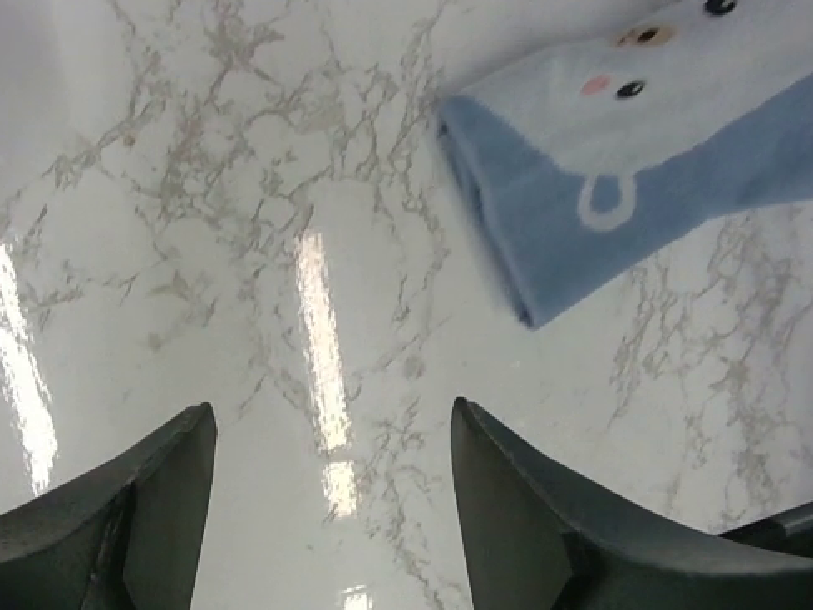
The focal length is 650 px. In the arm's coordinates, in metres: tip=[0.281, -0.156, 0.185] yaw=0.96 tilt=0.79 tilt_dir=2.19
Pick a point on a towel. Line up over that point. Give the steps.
Towel: at (599, 147)
Where the gripper would land: (218, 326)
Offset right in the image ≈ 0.192 m
Offset up in the image ≈ 0.087 m
Image right, in the arm's axes = (cos(yaw), sin(yaw)) = (cos(0.96), sin(0.96)) = (0.574, 0.819)
Image up, in the arm's axes = (-sin(yaw), cos(yaw)) = (-0.819, 0.574)
Move = offset right * image right + offset up * image up = 0.192 * (0.574, 0.819) + 0.087 * (-0.819, 0.574) = (0.039, 0.207) m
Target = tip + move = (0.281, -0.156) + (0.039, 0.207) = (0.320, 0.051) m
Length of the move = sqrt(0.039^2 + 0.207^2) = 0.211 m
Lined up before the move (within 0.02 m)? 0.211 >= 0.02, so no
